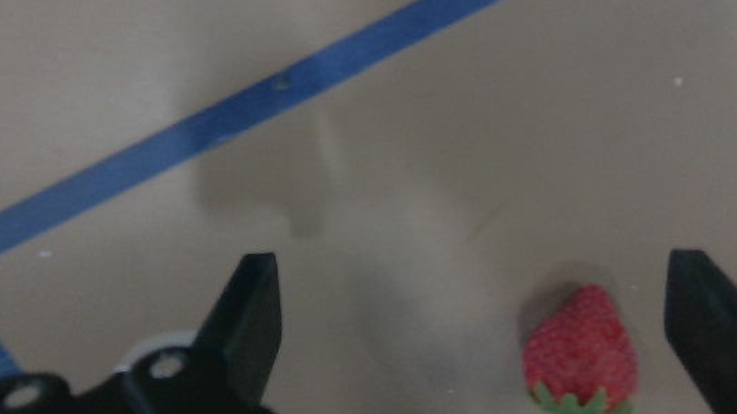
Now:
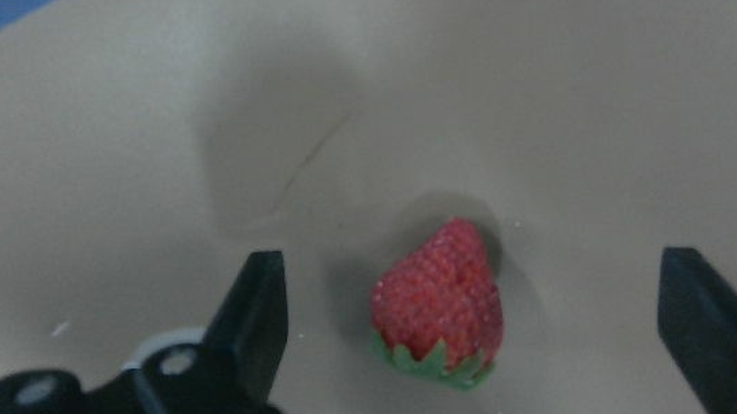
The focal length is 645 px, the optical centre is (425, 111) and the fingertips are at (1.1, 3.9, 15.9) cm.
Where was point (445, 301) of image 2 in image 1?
[602, 356]
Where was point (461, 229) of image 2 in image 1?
[598, 294]
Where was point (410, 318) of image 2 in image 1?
[572, 371]
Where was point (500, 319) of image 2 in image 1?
[636, 367]
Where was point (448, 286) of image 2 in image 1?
[603, 344]
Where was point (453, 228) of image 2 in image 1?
[590, 293]
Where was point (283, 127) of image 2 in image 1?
[455, 212]
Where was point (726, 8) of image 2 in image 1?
out of view
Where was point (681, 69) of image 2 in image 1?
out of view
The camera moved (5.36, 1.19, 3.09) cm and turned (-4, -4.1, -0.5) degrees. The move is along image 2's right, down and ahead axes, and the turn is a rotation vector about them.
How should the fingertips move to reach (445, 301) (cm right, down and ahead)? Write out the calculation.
Same point in image 1: (602, 356)
Lens distortion: small
With the camera's turn undone = (602, 356) rotated by (4, 4.1, 0.5) degrees = (646, 312)
Disparity in x = 646 - 445 = 201 px
Pixels from centre = 646 - 425 = 221 px
Depth = (focal length × move right - pixels from centre × move ahead) / disparity = (645 × 5.36 - 221 × 3.09) / 201 = (3457.2 - 682.89) / 201 = 2774.31 / 201 = 13.8 cm
Right of the camera = (x - centre x) × depth / focal length = (445 - 425) × 13.8 / 645 = 0.4 cm
Down from the camera = (y - centre y) × depth / focal length = (301 - 111) × 13.8 / 645 = 4.1 cm
From the fingertips = (right, down, depth) - fingertips = (0.4, 4.1, 13.8) - (1.1, 3.9, 15.9) = (-0.7, 0.2, -2.1) cm
Between the fingers? yes
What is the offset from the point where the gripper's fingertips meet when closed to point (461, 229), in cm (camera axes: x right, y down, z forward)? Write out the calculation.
Same point in image 1: (598, 294)
Lens distortion: small
With the camera's turn undone = (598, 294) rotated by (4, 4.1, 0.5) degrees = (644, 251)
Disparity in x = 644 - 461 = 183 px
Pixels from centre = 644 - 425 = 219 px
Depth = (focal length × move right - pixels from centre × move ahead) / disparity = (645 × 5.36 - 219 × 3.09) / 183 = (3457.2 - 676.71) / 183 = 2780.49 / 183 = 15.2 cm
Right of the camera = (x - centre x) × depth / focal length = (461 - 425) × 15.2 / 645 = 0.8 cm
Down from the camera = (y - centre y) × depth / focal length = (229 - 111) × 15.2 / 645 = 2.8 cm
From the fingertips = (right, down, depth) - fingertips = (0.8, 2.8, 15.2) - (1.1, 3.9, 15.9) = (-0.3, -1.1, -0.7) cm
Between the fingers? maybe
